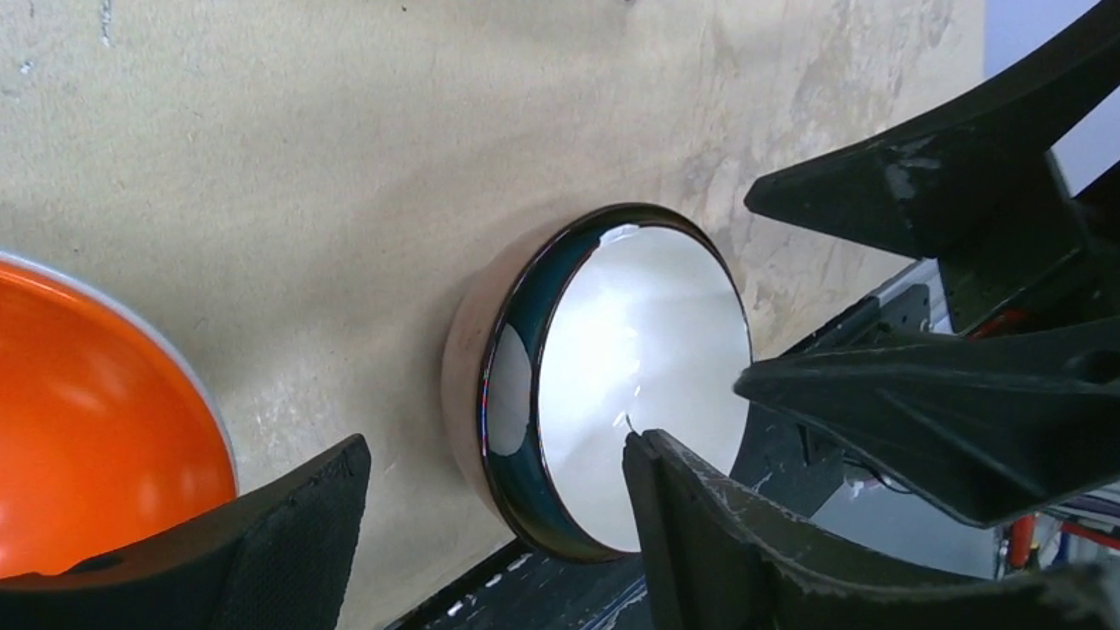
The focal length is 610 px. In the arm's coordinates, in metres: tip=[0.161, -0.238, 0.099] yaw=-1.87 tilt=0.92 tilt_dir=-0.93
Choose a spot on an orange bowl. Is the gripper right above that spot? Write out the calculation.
Orange bowl: pixel (80, 439)
Spot straight below the gripper: (362, 380)
Offset right in the image: about -0.083 m
Offset up in the image: about 0.004 m
Image right, in the arm's axes = (cos(yaw), sin(yaw)) = (cos(-1.87), sin(-1.87)) = (-0.295, -0.956)
Image up, in the arm's axes = (-sin(yaw), cos(yaw)) = (0.956, -0.295)
Move = offset right * image right + offset up * image up = -0.083 * (-0.295, -0.956) + 0.004 * (0.956, -0.295) = (0.028, 0.078) m
Goal = tip + move = (0.161, -0.238) + (0.028, 0.078) = (0.189, -0.160) m
Distance to move = sqrt(0.028^2 + 0.078^2) = 0.083 m
Lined up (within 0.02 m)? 0.083 >= 0.02, so no
